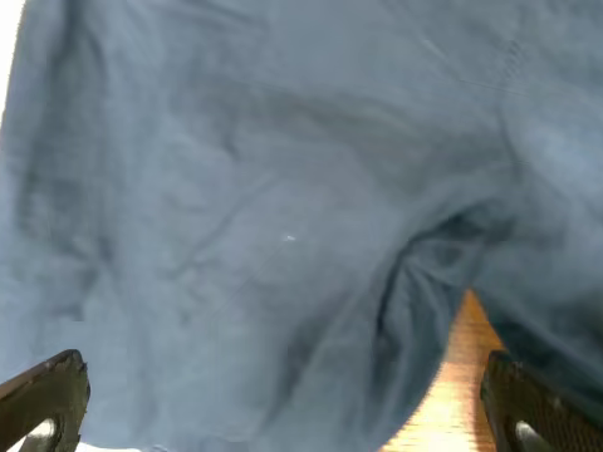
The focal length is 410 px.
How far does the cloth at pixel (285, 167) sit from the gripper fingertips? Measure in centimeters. Around 14.5 centimeters to the cloth.
